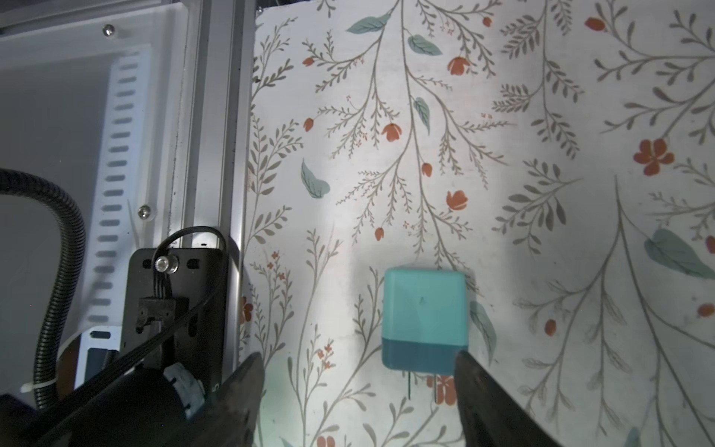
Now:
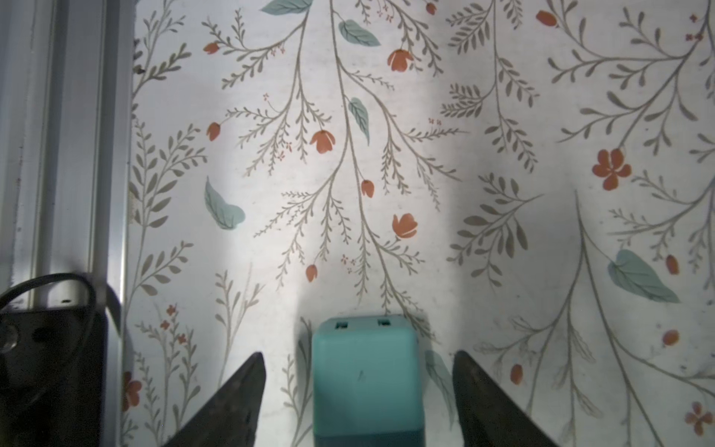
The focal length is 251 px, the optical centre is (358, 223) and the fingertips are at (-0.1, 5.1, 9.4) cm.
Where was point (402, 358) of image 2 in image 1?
[454, 294]
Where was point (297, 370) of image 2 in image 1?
[365, 306]
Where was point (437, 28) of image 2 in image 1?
[491, 37]
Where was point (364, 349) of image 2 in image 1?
[424, 284]
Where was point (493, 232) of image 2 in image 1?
[535, 209]
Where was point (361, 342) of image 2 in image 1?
[422, 280]
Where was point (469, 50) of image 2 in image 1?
[520, 55]
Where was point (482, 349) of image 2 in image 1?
[520, 304]
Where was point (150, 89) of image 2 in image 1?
[264, 94]
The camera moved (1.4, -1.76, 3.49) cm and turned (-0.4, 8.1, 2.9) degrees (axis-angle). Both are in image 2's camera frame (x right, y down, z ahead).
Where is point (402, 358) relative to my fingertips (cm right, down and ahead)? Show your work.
Match in image 1: (454, 294)
Lens distortion: small
With the camera's turn undone = (454, 294) rotated by (0.4, -8.1, -2.9) degrees = (418, 285)
Parallax in y = 285 - 358 = -73 px
Pixels from centre = 285 - 223 = 62 px
Depth = (focal length * move down - pixels from centre * move ahead) / parallax = (251 * (-1.76) - 62 * 3.49) / (-73) = (-441.76 - 216.38) / (-73) = -658.14 / (-73) = 9.0 cm
Right of the camera: about 1.6 cm
Down from the camera: about 4.5 cm
Offset = (right, down, depth) - fingertips = (1.6, 4.5, 9.0) - (-0.1, 5.1, 9.4) = (1.7, -0.6, -0.4) cm
Between the fingers? yes
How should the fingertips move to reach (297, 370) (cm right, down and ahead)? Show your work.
Match in image 1: (365, 306)
Lens distortion: small
With the camera's turn undone = (365, 306) rotated by (0.4, -8.1, -2.9) degrees = (334, 305)
Parallax in y = 305 - 370 = -65 px
Pixels from centre = 305 - 223 = 82 px
Depth = (focal length * move down - pixels from centre * move ahead) / parallax = (251 * (-1.76) - 82 * 3.49) / (-65) = (-441.76 - 286.18) / (-65) = -727.94 / (-65) = 11.2 cm
Right of the camera: about -2.7 cm
Down from the camera: about 6.1 cm
Offset = (right, down, depth) - fingertips = (-2.7, 6.1, 11.2) - (-0.1, 5.1, 9.4) = (-2.6, 1.0, 1.8) cm
Between the fingers? maybe
